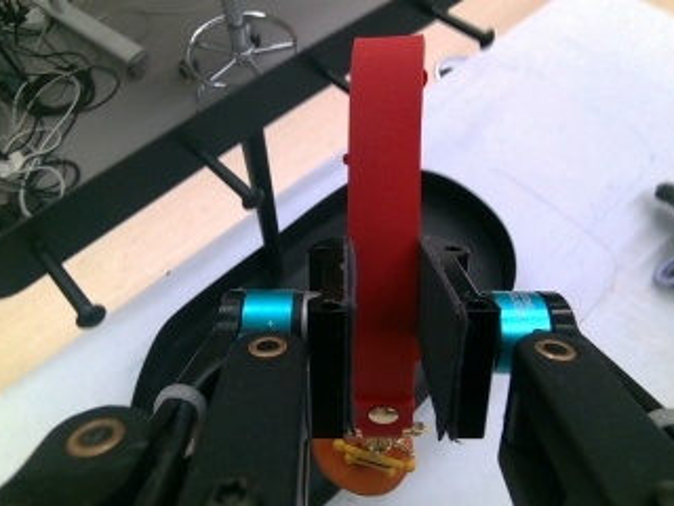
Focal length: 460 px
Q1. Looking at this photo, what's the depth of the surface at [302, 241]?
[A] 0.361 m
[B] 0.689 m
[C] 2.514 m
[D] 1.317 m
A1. A

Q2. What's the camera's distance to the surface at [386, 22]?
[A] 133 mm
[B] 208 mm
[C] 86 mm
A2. B

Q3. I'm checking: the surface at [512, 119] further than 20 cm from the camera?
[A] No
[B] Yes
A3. B

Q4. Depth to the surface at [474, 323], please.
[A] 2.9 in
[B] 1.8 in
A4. A

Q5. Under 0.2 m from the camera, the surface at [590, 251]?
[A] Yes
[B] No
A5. B

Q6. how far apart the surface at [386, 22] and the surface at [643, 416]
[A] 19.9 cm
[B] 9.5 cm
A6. A

